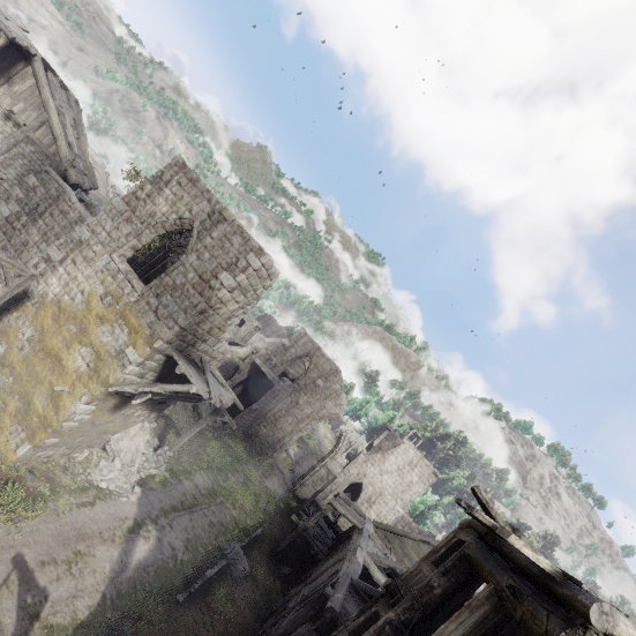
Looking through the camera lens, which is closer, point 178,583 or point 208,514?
point 178,583

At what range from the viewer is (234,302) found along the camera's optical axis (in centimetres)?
1445

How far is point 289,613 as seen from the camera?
565 inches

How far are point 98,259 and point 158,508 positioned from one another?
11295mm

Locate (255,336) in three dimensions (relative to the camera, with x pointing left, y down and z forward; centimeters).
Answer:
(1214, 376, 7110)

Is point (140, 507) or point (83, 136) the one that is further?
point (83, 136)

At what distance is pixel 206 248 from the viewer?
13820 millimetres

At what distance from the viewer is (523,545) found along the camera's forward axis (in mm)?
5064

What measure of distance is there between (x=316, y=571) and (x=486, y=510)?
14.7m

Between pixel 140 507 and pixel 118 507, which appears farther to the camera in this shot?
pixel 140 507

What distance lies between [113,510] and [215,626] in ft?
20.1

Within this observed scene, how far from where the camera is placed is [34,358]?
12.9 metres

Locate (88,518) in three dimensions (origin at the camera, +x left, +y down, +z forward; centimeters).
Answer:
(829, 726, 1283)

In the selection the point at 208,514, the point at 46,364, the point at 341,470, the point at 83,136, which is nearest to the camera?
the point at 46,364

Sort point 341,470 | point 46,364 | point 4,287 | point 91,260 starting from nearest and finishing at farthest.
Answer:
point 4,287, point 46,364, point 91,260, point 341,470

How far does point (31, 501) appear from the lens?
11672 mm

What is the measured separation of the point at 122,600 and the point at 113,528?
8.58 feet

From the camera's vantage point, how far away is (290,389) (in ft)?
112

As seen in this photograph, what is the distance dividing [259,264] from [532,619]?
11626mm

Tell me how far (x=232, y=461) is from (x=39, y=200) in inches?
795

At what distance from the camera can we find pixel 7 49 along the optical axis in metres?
20.0

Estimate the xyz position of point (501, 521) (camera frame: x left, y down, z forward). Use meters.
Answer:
(-3.76, 4.19, 7.44)

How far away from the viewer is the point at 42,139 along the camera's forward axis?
21052mm
